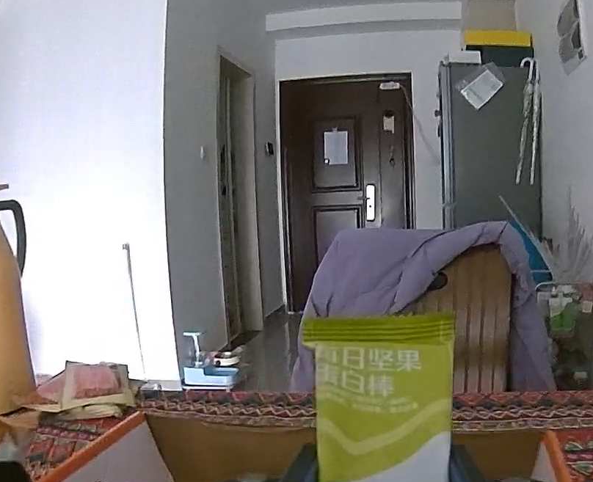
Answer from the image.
The green-and-white nut bar packet seen at x=383, y=422 and the surface at x=102, y=99: which of them is farther from the lens? Tell me briefly.
My answer is the surface at x=102, y=99.
Does the surface at x=587, y=180 or the surface at x=547, y=172 sit farther from the camera? Tell me briefly.
Looks like the surface at x=547, y=172.
Work out how far the surface at x=560, y=247 is from the camera's viewpoint. A rough figure will do. Tell me briefly.
Roughly 8 feet from the viewpoint.
What's the depth to the surface at x=128, y=9? A rough figure will do. Tell me briefly.
The depth is 9 feet.
Compute the depth of the surface at x=143, y=68 in camera coordinates. A rough figure will do. Tell me briefly.
The camera is 9 feet from the surface at x=143, y=68.
How far away from the viewer does the surface at x=82, y=179 sit? A rough figure will do. Tell me briefly.
About 10 feet from the camera.
